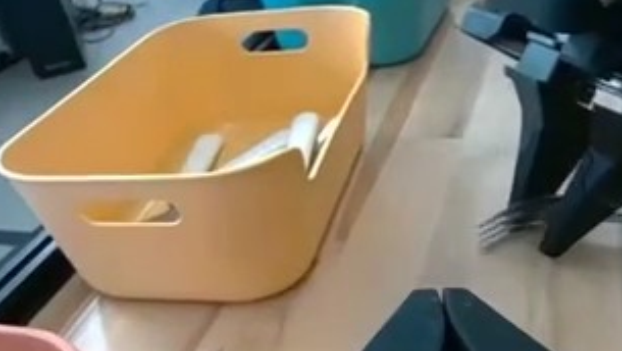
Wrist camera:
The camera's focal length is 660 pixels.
How far is the point at <41, 249> from where the picture was taken? Tell me briefly. Seen from the camera, the point at <41, 249> lies at a depth of 35.9 cm.
what is distance between the point at <588, 345> and the point at <41, 249>
Tell me briefly. The point at <588, 345> and the point at <41, 249> sit about 27.3 cm from each other.
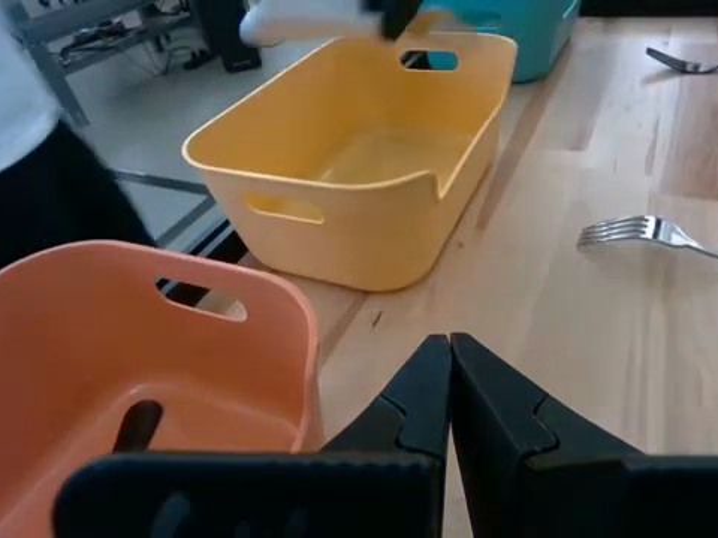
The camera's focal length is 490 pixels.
How far is the point at <18, 438> from where the picture was taken? Tell me briefly. Seen from the camera, the point at <18, 438> lies at a depth of 21.6 cm.
what is distance between the point at <516, 316> and the point at <470, 245>
Tell me briefly. The point at <516, 316> and the point at <470, 245> sit about 6.2 cm from each other.
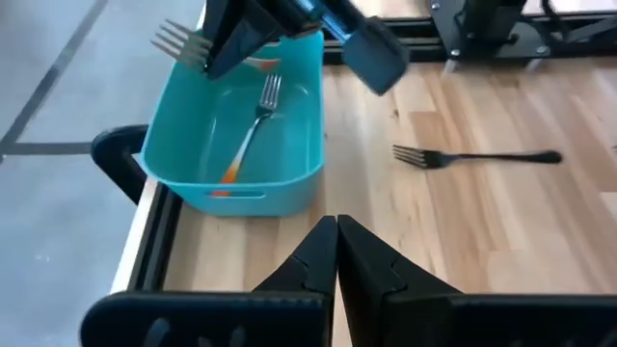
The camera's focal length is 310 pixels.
How far is the point at <18, 251> from where the picture was taken? Tell me briefly. Seen from the camera, the point at <18, 251> lies at a depth of 123.0 cm.
what is distance between the point at <18, 251> and the point at <513, 127>
Tell me briefly. The point at <18, 251> and the point at <513, 127> sit about 168.2 cm from each other.
